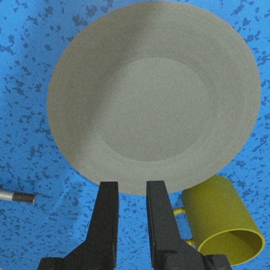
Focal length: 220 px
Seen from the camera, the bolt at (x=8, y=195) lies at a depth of 33 cm.
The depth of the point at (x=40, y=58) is 25 cm.
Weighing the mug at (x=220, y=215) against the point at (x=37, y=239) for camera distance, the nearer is the mug at (x=220, y=215).
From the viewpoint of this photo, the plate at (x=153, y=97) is 27 cm away.
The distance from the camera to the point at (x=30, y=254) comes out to 44 cm.
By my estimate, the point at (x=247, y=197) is 38 cm from the camera.
